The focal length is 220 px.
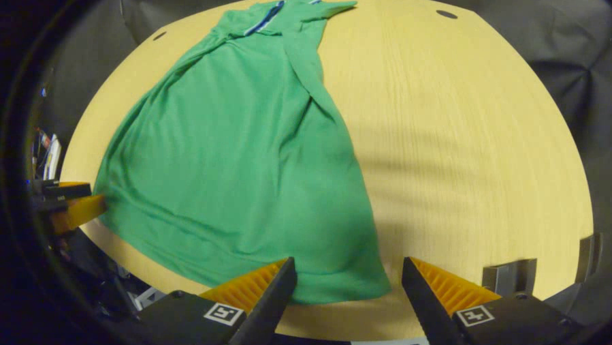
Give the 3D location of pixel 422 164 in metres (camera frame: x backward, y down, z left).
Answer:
(-0.174, -0.008, -0.103)

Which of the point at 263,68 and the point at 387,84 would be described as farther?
the point at 263,68

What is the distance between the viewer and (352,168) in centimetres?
18.2

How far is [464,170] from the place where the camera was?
0.540 ft

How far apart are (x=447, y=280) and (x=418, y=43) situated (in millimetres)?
352

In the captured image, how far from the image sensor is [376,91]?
21.4 centimetres

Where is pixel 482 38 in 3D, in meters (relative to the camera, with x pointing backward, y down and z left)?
(-0.251, -0.324, -0.344)

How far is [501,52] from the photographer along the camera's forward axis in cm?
22.9

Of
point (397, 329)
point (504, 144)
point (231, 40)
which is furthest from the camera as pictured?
point (231, 40)

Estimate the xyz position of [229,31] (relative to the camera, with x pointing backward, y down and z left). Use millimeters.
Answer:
(-298, -281, 157)

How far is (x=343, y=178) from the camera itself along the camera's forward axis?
179mm

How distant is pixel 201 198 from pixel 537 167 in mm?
371

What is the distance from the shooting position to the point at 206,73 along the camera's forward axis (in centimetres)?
25.9

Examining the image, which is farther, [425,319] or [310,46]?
[310,46]

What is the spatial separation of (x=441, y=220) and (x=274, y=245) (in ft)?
0.462

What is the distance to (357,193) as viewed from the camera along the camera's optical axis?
17.3 cm

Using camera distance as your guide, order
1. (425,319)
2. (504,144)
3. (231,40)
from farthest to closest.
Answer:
(231,40), (504,144), (425,319)

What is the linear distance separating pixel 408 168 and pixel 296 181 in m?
0.099

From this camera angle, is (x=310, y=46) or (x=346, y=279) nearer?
(x=346, y=279)

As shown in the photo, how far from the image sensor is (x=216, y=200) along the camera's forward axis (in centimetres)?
18.9

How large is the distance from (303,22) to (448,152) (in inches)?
12.67

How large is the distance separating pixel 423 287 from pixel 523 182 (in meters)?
0.183

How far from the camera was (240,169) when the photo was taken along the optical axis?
0.644ft
